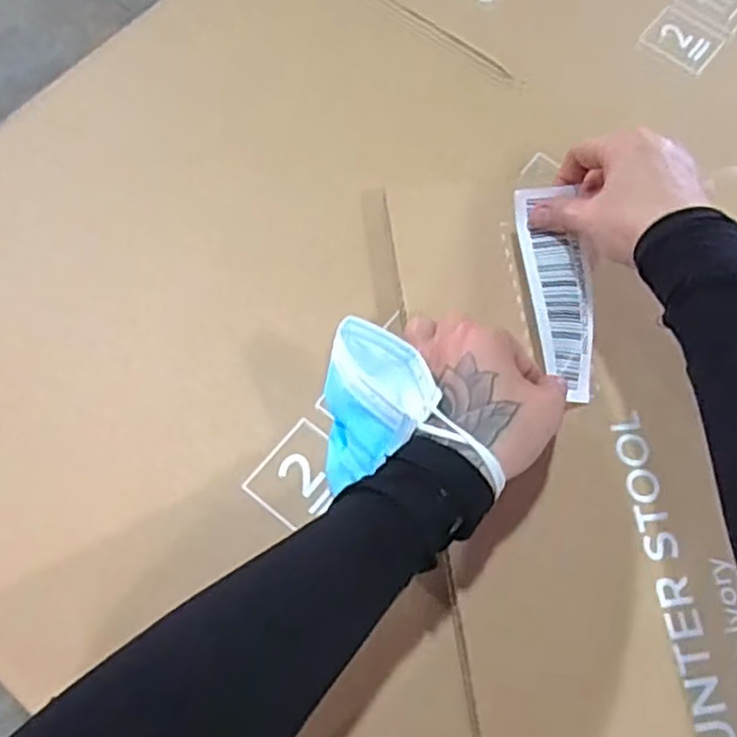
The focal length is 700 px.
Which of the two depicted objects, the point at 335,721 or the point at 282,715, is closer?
the point at 282,715

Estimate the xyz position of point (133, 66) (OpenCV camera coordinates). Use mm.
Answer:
(-192, -247, 569)

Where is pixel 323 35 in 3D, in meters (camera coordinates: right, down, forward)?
(-0.038, -0.284, 0.592)

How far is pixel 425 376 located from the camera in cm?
38.3

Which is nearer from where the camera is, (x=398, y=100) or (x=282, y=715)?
(x=282, y=715)

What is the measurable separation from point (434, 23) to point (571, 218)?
259 mm

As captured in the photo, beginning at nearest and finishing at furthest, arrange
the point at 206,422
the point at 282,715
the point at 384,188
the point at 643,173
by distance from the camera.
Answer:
the point at 282,715 → the point at 643,173 → the point at 206,422 → the point at 384,188

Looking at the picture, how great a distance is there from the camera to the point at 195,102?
56.5 cm

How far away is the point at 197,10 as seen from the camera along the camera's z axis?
23.11 inches

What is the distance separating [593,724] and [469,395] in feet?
0.65

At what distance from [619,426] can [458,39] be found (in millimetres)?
356

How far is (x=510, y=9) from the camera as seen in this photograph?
0.62 metres

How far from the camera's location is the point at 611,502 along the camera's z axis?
1.412 ft

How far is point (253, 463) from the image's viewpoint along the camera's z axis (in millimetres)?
460

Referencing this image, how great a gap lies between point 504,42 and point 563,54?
0.05 metres

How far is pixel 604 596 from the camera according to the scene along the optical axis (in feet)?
1.33

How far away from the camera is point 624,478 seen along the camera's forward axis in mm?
438

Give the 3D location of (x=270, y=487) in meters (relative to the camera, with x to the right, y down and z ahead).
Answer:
(-0.064, 0.078, 0.455)

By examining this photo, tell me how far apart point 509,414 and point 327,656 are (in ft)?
0.48

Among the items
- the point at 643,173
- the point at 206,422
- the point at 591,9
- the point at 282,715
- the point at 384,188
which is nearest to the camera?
the point at 282,715

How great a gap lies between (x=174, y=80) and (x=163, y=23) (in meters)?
0.06

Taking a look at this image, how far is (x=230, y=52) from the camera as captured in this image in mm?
581

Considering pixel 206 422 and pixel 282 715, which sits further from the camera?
pixel 206 422
